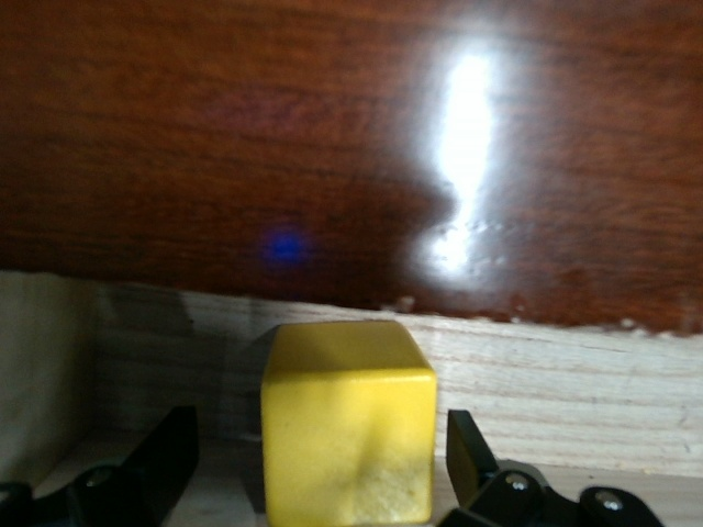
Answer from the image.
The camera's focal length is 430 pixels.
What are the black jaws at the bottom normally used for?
gripping objects
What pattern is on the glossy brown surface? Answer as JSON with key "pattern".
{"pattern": "wood grain"}
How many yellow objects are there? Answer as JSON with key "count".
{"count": 1}
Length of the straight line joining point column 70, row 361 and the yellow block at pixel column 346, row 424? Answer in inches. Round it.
about 4 in
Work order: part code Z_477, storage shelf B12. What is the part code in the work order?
Z_477
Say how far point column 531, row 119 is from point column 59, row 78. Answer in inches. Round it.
about 3 in
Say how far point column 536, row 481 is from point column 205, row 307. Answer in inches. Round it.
about 5 in
